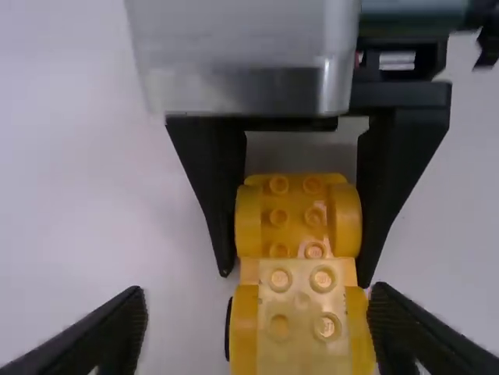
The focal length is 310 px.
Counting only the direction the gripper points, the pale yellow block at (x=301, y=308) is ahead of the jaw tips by 0.009 metres.
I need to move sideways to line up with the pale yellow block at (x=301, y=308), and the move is 0.016 metres to the right.
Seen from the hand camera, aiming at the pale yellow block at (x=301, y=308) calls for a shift down.
